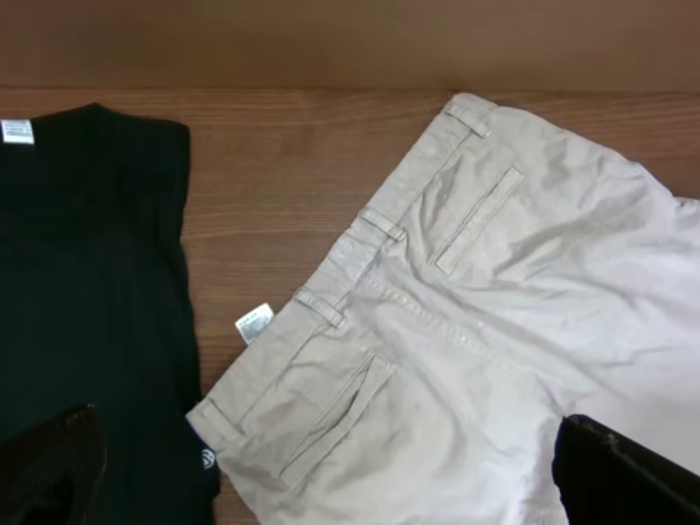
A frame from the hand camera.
(1) Would the shorts near (530, 293) be cut away before the middle if you cropped the photo bit by bit from its left side?
Solution: no
(2) Does hugging the right side of the frame give less or more clearance from the stitched pocket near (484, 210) than hugging the left side?
Solution: less
